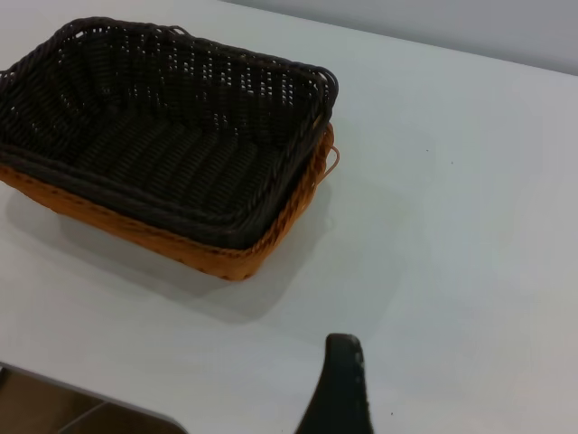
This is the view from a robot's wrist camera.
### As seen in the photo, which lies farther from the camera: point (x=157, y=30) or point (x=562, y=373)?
Point (x=157, y=30).

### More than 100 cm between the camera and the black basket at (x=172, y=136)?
No.

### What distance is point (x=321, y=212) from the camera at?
51.1 cm.

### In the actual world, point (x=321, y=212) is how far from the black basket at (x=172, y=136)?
17.2 cm.

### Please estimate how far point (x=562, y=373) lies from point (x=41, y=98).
49.8 cm.

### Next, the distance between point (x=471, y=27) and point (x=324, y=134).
29.0 cm.

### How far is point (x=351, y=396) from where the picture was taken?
9.7 cm.

